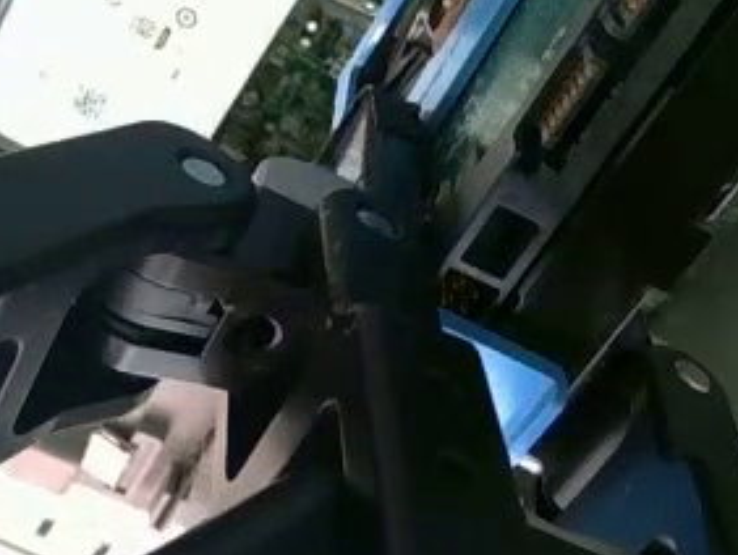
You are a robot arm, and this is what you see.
Question: How far off is the point at column 404, row 535 from whoever took this picture in meters? Round it. Leave out the unit.
Answer: 0.07

Question: Which is farther away in this picture, the point at column 103, row 113 or the point at column 239, row 132?
Answer: point at column 239, row 132

Question: Depth of the point at column 477, row 289 from the viewer in meters? Round it. Leave out the unit.
Answer: 0.13

Question: How far is the point at column 310, row 140 from me, looking through this camera in meters? Round it. Leave out the unit.
Answer: 0.51

Question: In this image, which is closer: the point at column 283, row 370 or the point at column 249, row 142?
Answer: point at column 283, row 370

Question: If you stretched a string from the point at column 477, row 289 straight to the point at column 249, row 142, how long would it be in meters? Round it. Leave out the unit.
Answer: 0.39

